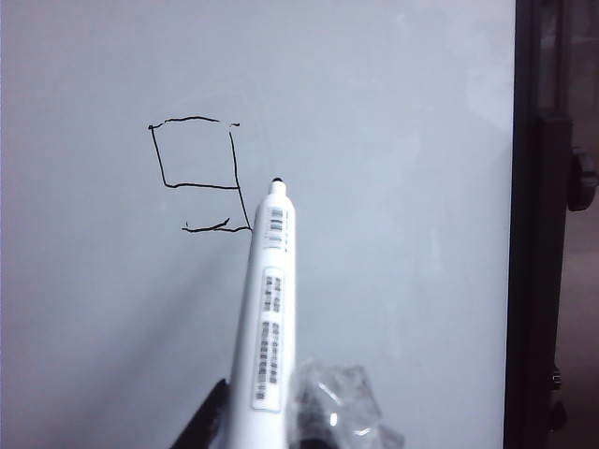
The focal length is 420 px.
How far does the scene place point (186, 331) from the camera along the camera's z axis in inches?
18.09

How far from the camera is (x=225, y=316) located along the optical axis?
1.457ft

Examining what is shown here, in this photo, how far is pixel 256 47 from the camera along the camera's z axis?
1.052 ft

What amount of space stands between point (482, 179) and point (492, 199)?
21mm

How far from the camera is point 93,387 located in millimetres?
519

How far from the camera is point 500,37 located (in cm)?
30.1

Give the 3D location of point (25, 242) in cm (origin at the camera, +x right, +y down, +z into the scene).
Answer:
(-28.0, 2.0, 42.9)

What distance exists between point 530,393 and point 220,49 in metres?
0.418

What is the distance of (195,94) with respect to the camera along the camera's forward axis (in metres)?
0.342

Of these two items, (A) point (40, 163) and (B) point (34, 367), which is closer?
(A) point (40, 163)

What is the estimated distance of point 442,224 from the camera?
367 mm

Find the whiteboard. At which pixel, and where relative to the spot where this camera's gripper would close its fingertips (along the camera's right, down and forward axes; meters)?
[394, 113], offset (0.078, -0.122, 0.234)

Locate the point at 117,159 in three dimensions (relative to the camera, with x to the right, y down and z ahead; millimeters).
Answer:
(-165, -56, 376)

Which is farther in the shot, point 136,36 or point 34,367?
point 34,367

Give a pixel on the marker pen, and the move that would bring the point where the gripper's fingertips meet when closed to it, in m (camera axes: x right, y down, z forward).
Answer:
[266,309], offset (-0.001, -0.016, 0.011)

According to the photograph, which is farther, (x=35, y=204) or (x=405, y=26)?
(x=35, y=204)

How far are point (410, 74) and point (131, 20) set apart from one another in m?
0.213

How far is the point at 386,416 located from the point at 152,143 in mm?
379

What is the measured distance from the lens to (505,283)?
1.269ft
